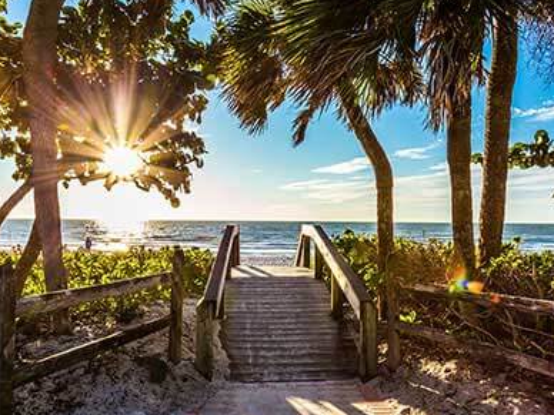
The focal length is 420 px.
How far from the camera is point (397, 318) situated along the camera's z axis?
487 cm

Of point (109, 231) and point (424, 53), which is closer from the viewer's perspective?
point (424, 53)

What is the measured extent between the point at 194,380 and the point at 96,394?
1.10 meters

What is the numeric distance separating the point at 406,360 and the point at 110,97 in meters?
5.44

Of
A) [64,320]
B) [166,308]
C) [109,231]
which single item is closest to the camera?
[64,320]

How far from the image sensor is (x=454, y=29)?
3.91 meters

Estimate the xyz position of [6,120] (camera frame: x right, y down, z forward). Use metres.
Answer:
(-4.77, -1.52, 7.59)

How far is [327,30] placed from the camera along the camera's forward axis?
452 centimetres

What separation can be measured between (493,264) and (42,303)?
4475 millimetres

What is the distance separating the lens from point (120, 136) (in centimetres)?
645

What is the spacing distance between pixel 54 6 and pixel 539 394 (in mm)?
6719

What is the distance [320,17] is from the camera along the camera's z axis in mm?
4530

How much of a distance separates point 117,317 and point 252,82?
389cm

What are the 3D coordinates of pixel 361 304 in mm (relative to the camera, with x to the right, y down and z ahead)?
(998, 1143, 4847)

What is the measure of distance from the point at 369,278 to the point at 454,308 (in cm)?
224

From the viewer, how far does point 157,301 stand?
6.99m

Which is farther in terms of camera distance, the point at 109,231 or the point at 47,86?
the point at 109,231

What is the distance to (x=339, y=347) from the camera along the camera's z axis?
18.0ft

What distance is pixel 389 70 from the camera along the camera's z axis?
6.28 meters

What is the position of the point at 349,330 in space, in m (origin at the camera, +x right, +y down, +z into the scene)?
(1.01, 1.71, 5.74)

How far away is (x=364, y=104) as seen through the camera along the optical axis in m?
6.85

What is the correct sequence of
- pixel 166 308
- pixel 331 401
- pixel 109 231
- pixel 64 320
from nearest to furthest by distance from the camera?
pixel 331 401
pixel 64 320
pixel 166 308
pixel 109 231

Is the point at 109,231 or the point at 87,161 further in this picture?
the point at 109,231
